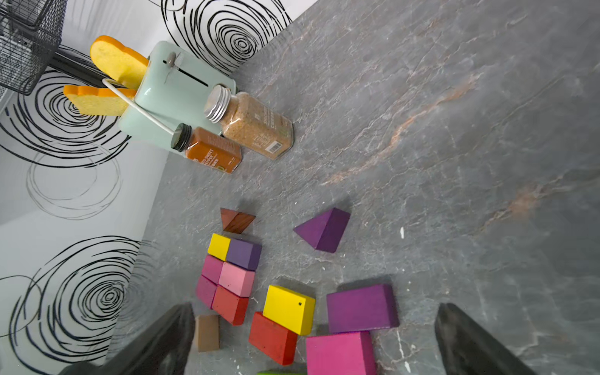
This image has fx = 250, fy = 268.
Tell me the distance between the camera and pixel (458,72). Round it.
~21 cm
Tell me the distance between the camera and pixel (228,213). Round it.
~38 cm
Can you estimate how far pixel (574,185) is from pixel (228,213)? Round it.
~36 cm
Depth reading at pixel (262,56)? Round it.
~52 cm
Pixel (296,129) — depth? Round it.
~37 cm
